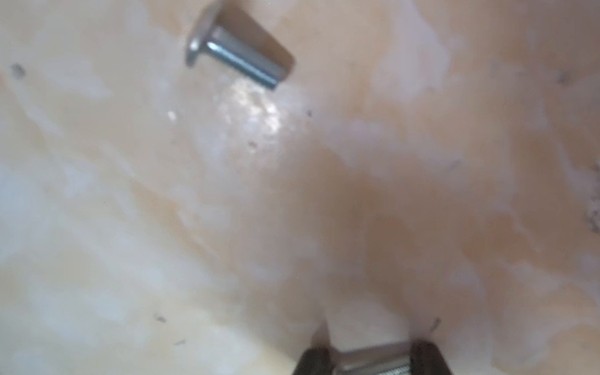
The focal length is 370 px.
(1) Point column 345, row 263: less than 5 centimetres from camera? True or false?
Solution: false
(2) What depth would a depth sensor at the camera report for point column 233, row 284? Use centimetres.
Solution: 9.5 centimetres
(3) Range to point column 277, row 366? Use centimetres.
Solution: 10.5 centimetres
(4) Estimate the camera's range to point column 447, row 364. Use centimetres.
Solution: 8.5 centimetres
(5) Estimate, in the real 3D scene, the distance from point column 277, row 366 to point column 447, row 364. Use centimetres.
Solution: 4.5 centimetres
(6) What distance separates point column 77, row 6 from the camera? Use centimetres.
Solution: 7.3 centimetres
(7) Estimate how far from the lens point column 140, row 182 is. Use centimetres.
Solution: 8.7 centimetres
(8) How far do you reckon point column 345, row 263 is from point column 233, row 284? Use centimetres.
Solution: 2.8 centimetres
